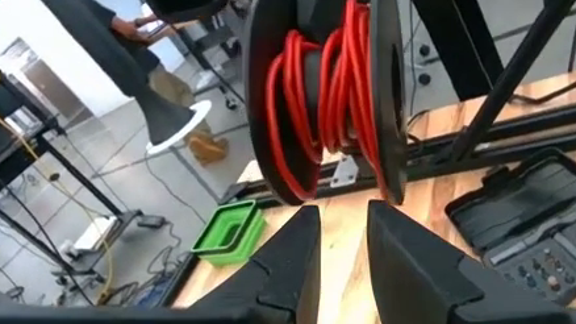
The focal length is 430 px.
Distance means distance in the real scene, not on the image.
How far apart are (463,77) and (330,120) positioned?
38.74 inches

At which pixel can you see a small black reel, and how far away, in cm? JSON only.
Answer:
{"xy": [324, 95], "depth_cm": 11.7}

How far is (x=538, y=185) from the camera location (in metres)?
0.509

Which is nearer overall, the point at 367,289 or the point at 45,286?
the point at 367,289

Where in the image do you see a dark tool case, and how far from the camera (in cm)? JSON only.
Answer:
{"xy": [554, 227], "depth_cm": 43.6}

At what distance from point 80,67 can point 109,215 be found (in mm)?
1819

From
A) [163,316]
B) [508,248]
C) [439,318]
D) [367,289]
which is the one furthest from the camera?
[367,289]

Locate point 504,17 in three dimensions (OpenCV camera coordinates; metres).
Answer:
(1.332, -0.886, 2.525)

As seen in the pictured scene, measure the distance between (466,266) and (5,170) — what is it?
10.412ft

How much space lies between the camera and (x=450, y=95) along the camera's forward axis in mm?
2228

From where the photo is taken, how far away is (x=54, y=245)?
3.225 m

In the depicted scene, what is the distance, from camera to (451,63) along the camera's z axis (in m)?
0.979

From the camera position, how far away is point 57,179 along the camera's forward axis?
277.6cm

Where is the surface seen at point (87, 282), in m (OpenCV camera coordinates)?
(-1.322, 0.794, 2.886)

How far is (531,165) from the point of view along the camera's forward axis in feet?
1.763

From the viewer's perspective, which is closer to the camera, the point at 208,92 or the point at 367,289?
the point at 367,289

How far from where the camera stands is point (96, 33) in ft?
6.287

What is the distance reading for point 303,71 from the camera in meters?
0.121

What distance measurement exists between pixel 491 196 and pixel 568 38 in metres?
1.997
